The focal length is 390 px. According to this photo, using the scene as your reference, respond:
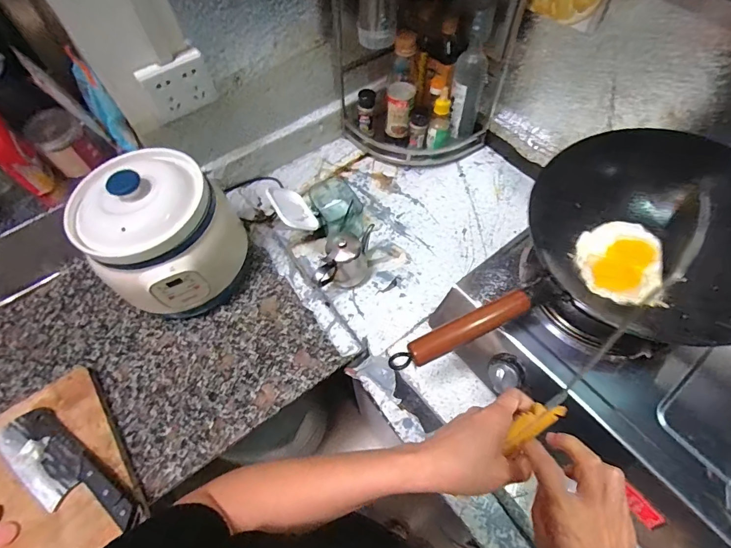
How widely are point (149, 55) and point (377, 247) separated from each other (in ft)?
1.609

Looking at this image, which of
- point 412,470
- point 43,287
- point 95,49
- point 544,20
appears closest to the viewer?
point 412,470

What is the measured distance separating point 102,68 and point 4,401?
1.836ft

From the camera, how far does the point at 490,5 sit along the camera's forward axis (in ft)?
2.288

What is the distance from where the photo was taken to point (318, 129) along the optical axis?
896 millimetres

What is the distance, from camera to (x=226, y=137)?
30.73 inches

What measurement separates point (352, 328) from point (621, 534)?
476mm

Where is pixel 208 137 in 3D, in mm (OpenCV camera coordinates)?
(-301, -263, 751)

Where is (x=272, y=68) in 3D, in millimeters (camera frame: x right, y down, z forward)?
(-178, -393, 747)

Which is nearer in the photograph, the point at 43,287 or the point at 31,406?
the point at 31,406

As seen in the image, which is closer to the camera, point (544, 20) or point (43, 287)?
point (544, 20)

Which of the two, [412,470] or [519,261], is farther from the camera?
[519,261]

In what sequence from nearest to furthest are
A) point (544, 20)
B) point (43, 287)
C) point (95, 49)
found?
point (95, 49) → point (544, 20) → point (43, 287)

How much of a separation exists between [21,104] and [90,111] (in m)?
0.094

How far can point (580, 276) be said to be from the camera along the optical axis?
561mm

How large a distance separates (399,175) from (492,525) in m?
0.674

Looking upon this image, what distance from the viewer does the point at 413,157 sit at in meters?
0.886

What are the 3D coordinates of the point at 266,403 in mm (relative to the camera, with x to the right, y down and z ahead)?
(-160, 208, 629)

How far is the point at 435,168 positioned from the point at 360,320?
40.6 cm

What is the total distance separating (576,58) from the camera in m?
0.669

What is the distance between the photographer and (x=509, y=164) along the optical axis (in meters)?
0.882

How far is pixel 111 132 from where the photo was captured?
0.700 m

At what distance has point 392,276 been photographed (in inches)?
29.86
